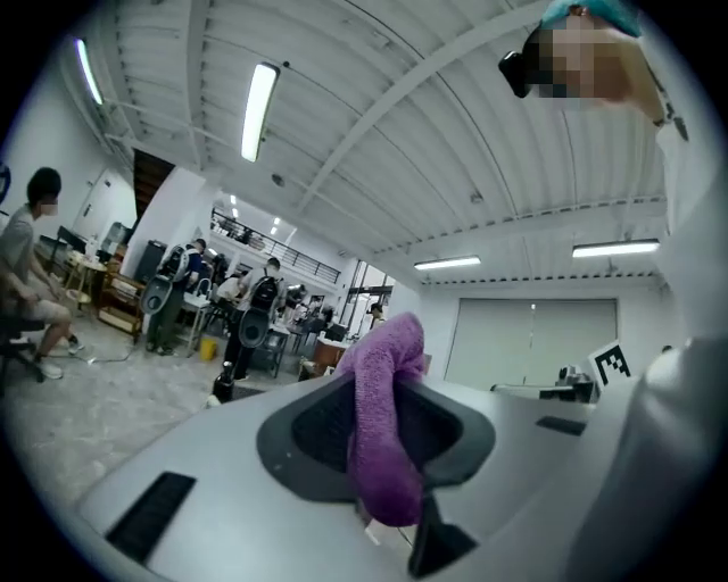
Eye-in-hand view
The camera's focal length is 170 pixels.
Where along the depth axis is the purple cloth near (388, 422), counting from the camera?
Around 0.078 metres
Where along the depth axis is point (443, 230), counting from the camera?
Around 2.453 metres
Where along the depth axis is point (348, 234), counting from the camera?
Around 3.461 metres
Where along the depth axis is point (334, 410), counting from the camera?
Around 0.074 metres
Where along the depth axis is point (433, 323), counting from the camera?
Around 4.377 metres
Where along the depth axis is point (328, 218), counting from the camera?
Around 3.034 metres
